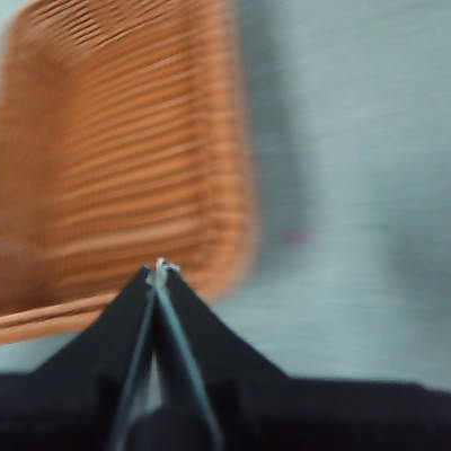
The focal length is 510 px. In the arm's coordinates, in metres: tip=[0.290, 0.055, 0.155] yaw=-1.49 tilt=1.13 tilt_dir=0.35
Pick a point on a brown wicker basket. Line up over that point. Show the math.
Brown wicker basket: at (106, 166)
Where the gripper would land: (312, 414)
Offset right in the picture ≈ -0.109 m
Offset up in the picture ≈ 0.170 m
Picture right, in the arm's axes = (cos(yaw), sin(yaw)) = (cos(-1.49), sin(-1.49)) = (0.081, -0.997)
Picture up, in the arm's axes = (-sin(yaw), cos(yaw)) = (0.997, 0.081)
Move = offset right * picture right + offset up * picture up = -0.109 * (0.081, -0.997) + 0.170 * (0.997, 0.081) = (0.161, 0.122) m
Goal = tip + move = (0.290, 0.055) + (0.161, 0.122) = (0.451, 0.177) m
Distance to move = sqrt(0.161^2 + 0.122^2) = 0.202 m
Lined up before moving (within 0.02 m)? 0.202 >= 0.02, so no
